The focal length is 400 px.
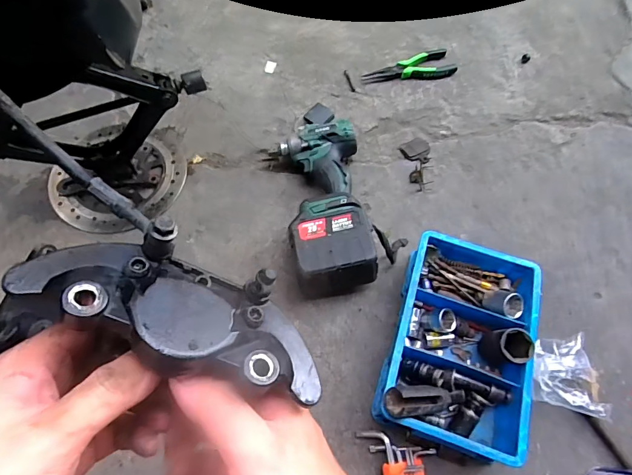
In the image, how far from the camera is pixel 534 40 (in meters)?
0.85

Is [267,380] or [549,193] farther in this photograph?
[549,193]

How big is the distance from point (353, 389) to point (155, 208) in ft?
1.32

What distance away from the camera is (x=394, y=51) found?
2.655 feet

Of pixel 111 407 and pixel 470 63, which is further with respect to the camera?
pixel 470 63

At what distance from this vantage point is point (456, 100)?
2.539 feet

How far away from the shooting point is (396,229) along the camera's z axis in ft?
2.10

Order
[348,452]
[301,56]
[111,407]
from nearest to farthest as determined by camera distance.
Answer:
[111,407] → [348,452] → [301,56]

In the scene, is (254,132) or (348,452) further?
(254,132)

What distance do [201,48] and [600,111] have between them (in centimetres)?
78.2

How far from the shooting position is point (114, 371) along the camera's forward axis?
0.19m

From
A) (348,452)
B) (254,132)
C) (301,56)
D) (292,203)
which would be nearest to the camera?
(348,452)

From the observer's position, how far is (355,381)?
539 mm

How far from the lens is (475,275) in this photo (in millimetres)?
582

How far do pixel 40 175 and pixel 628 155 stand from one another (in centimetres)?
100.6

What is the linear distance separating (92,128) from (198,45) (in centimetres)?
26.9

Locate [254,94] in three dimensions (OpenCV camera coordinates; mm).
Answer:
(-114, -265, 747)

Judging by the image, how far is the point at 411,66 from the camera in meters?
0.78

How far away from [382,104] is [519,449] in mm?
579

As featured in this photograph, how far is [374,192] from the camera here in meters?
0.66

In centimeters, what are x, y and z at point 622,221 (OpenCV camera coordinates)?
(49.8, -2.6, 65.2)

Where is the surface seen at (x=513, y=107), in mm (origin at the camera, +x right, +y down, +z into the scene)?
(377, -248, 768)

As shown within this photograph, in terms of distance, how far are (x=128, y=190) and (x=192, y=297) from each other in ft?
1.70
